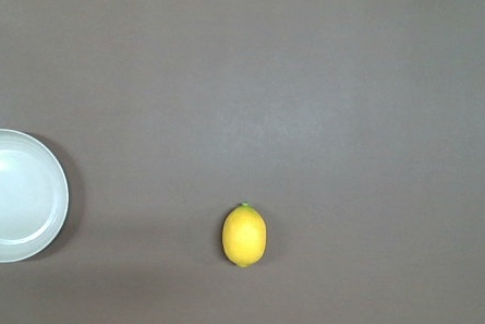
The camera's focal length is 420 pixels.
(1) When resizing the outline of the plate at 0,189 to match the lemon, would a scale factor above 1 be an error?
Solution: yes
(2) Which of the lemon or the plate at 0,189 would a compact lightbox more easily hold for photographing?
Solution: the lemon
